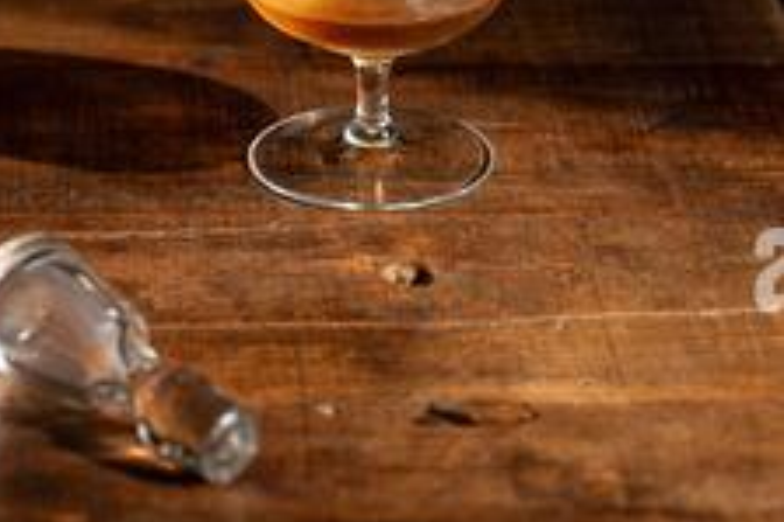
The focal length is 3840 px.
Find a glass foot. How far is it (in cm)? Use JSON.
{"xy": [369, 169], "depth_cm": 109.0}
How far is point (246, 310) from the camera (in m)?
1.02
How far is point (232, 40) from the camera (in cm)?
117.1
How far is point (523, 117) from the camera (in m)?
1.12
